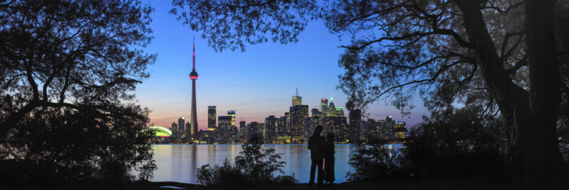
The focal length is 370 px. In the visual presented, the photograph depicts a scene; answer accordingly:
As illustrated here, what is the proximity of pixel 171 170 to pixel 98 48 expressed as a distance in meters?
38.9

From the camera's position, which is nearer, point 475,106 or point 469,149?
point 469,149

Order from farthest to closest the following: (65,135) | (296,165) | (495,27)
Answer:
(296,165) → (495,27) → (65,135)

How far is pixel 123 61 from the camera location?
1261cm

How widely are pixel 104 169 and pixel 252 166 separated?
417 cm

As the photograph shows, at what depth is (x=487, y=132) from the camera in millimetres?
12249

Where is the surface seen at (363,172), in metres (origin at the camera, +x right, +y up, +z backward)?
(2.47, -2.44, -11.71)

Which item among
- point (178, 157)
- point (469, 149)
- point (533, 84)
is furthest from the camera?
point (178, 157)

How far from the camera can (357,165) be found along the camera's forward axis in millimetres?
11981

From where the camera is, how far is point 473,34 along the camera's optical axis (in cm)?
941

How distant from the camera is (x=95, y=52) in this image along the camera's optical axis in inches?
476

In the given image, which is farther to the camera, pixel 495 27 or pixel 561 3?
pixel 495 27

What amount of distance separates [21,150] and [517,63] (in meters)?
13.8

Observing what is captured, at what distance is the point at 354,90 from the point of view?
1241 centimetres

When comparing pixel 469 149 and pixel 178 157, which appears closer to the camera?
pixel 469 149

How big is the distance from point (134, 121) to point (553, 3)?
12129mm

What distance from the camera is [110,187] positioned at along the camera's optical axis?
9.27m

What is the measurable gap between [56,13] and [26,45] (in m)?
1.11

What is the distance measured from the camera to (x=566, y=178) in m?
7.96

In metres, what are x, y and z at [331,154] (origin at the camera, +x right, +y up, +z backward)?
(1.27, -1.59, -9.95)

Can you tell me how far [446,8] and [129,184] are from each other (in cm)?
1116

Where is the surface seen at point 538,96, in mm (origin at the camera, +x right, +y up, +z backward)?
(5492, -28, -8151)

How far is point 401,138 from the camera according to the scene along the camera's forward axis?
1172 centimetres
